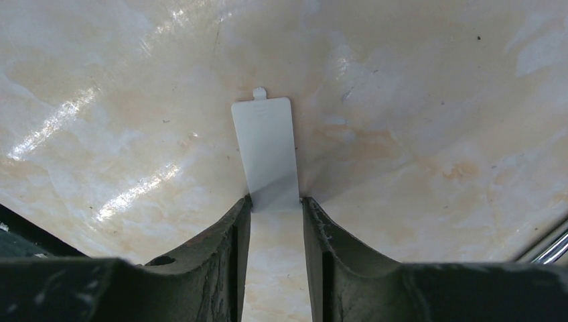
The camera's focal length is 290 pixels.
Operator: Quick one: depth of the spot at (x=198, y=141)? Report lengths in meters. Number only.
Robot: 0.13
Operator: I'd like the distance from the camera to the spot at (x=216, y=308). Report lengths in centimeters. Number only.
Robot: 6
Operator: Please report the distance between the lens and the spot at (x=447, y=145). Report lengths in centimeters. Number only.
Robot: 13
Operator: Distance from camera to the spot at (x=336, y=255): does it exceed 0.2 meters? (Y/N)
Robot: N
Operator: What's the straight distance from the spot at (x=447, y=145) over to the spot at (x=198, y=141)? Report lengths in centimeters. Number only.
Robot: 11
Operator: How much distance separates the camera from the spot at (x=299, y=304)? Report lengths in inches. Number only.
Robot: 8
